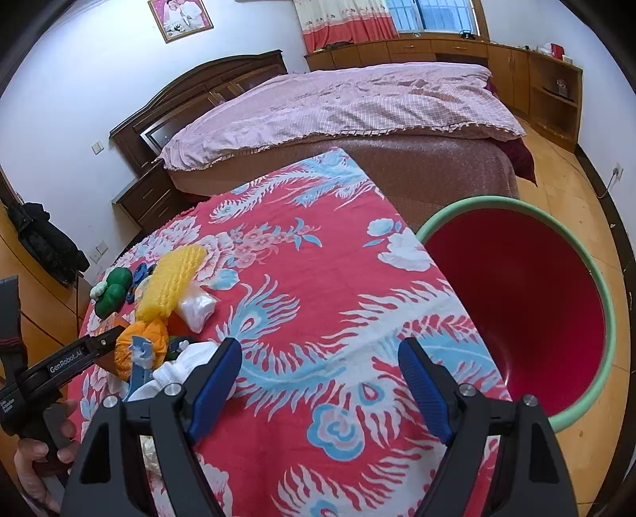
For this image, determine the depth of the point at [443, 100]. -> 473 mm
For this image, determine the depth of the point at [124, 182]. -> 1369 mm
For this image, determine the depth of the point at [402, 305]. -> 160 mm
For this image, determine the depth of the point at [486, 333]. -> 347 mm
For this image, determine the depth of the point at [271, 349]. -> 169 mm
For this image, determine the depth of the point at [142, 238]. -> 1635 mm
